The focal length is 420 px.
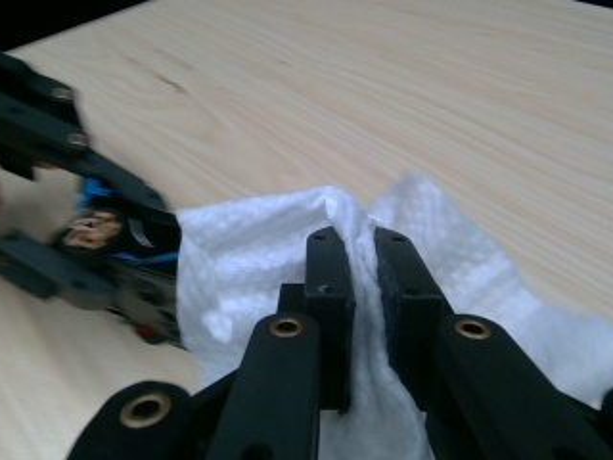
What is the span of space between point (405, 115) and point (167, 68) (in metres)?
0.21

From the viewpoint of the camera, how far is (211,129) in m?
0.29

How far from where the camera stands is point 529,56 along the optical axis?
0.32 m

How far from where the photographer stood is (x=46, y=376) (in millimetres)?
177

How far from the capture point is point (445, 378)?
0.06 metres

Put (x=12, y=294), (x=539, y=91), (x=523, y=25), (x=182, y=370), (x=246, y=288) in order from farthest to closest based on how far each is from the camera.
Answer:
(x=523, y=25) → (x=539, y=91) → (x=12, y=294) → (x=182, y=370) → (x=246, y=288)

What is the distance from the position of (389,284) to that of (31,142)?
15.6cm

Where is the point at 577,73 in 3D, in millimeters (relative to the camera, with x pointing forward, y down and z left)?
(298, -114, -198)

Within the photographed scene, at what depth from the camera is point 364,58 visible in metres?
0.34

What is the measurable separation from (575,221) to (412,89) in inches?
5.81

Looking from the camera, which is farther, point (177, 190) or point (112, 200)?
point (177, 190)

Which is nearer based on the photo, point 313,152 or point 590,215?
point 590,215

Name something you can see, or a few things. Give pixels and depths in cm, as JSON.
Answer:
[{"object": "white wipe", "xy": [236, 259], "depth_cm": 10.6}]

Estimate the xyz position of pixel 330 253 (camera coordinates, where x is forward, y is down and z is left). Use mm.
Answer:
(89, 5, -5)

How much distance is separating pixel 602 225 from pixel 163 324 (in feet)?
0.70

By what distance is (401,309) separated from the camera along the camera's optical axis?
7.4 centimetres

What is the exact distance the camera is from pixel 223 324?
101mm

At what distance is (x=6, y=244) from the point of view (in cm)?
13.9
